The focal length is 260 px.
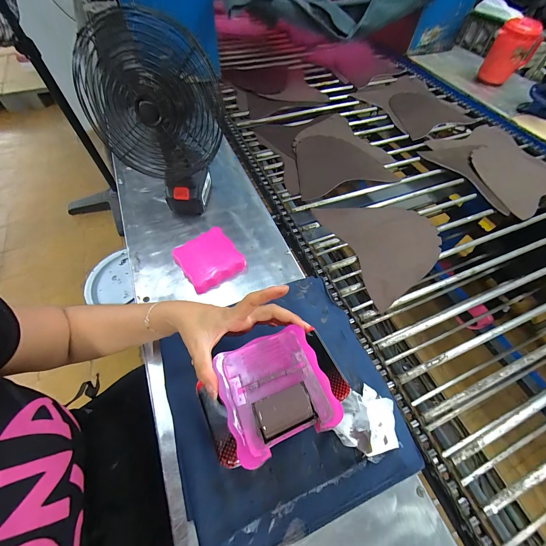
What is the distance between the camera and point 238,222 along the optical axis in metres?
0.557

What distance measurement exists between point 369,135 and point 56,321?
0.902m

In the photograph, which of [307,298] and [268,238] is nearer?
[307,298]

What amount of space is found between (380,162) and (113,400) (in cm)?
81.7

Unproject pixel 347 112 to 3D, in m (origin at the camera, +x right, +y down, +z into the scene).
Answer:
(0.256, -0.550, 0.886)

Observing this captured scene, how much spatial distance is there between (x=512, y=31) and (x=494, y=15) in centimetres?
77.4

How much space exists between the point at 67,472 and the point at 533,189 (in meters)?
1.049

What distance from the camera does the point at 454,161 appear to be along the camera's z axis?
0.715 m

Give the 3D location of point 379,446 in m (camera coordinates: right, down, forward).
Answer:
(0.133, 0.217, 0.326)

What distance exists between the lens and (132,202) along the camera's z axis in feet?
1.820

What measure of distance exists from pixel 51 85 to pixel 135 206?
3.160 feet

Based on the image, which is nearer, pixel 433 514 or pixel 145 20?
pixel 433 514

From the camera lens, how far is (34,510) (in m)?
0.191

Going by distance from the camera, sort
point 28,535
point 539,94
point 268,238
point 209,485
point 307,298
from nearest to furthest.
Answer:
point 28,535, point 209,485, point 307,298, point 268,238, point 539,94

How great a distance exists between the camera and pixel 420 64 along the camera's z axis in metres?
1.079

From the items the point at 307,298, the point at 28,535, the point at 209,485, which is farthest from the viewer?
the point at 307,298

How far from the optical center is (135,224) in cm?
53.2

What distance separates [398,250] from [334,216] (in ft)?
0.511

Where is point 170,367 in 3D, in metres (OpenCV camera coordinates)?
(-0.152, 0.140, 0.384)

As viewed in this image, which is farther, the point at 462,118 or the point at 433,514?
the point at 462,118

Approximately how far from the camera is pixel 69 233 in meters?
1.520

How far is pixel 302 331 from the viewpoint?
298mm

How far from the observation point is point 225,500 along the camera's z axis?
305 millimetres
